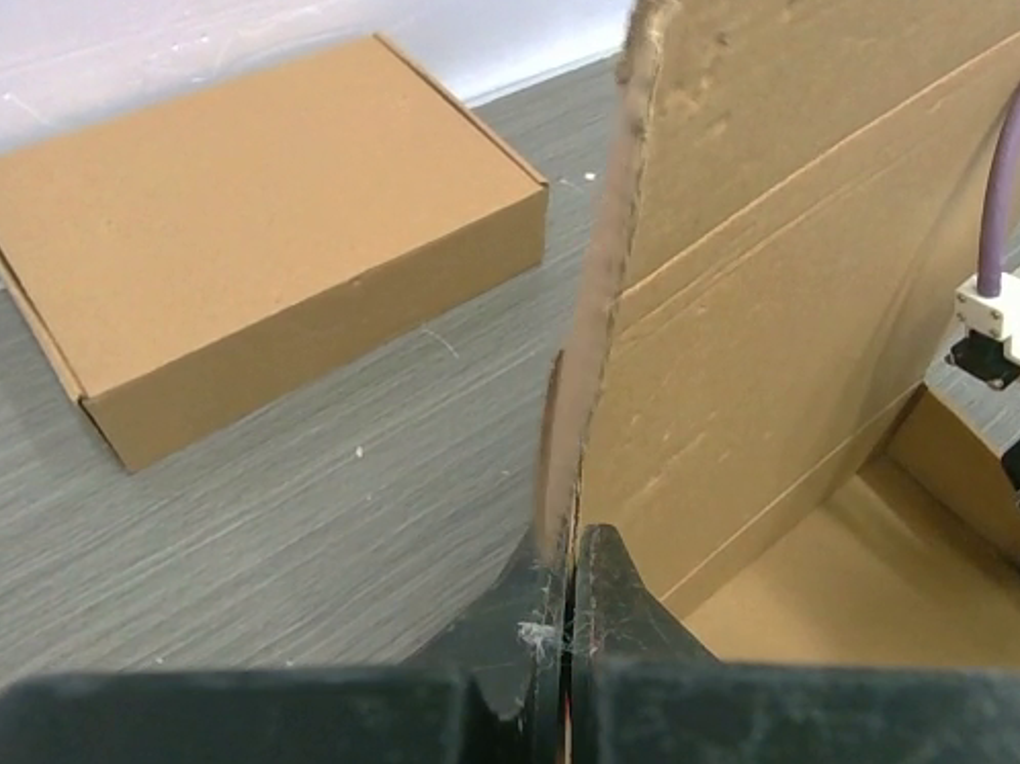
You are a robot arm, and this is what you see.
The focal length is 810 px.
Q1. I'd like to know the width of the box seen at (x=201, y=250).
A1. ~260 millimeters

